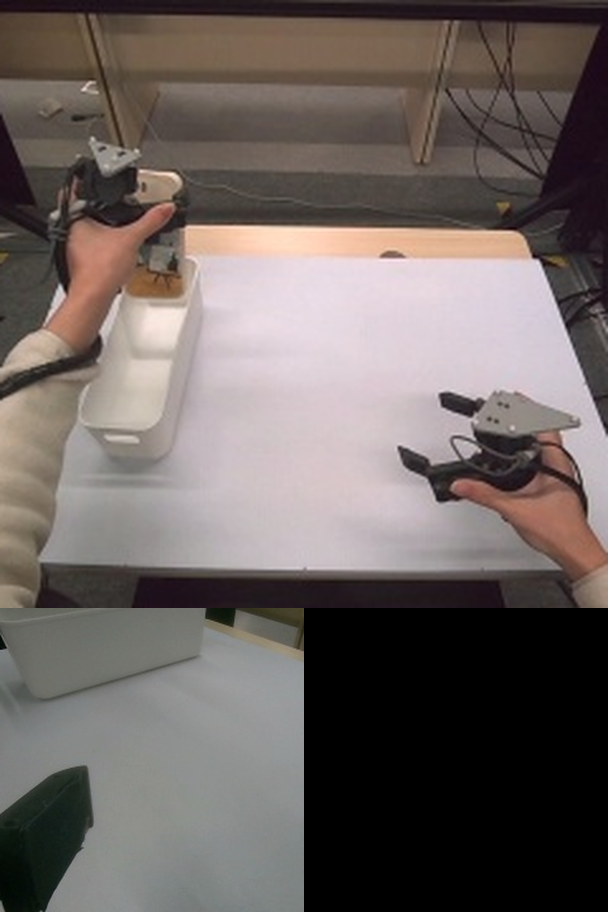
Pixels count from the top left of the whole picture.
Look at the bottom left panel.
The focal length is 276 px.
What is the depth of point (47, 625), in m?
0.291
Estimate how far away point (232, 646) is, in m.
0.480
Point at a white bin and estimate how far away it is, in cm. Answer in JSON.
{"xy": [106, 646], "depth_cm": 34.2}
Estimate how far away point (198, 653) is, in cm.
43.7
